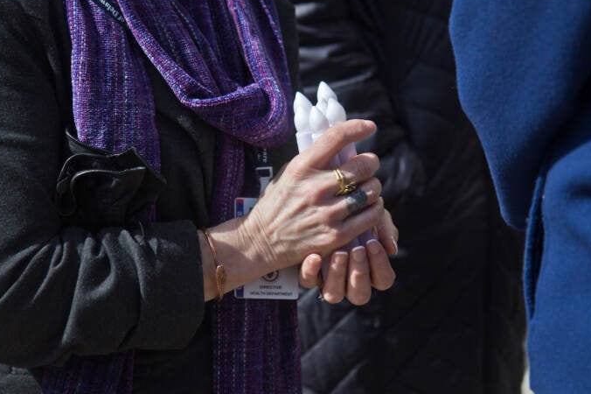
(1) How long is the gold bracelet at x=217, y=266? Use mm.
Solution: About 59 mm.
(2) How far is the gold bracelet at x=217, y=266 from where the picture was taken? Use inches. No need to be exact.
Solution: Roughly 42 in from the viewpoint.
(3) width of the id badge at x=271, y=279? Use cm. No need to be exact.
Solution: Just about 5 cm.
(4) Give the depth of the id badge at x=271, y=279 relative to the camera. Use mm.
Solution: 1105 mm or so.
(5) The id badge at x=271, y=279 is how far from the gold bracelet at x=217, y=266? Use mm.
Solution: My estimate is 66 mm.
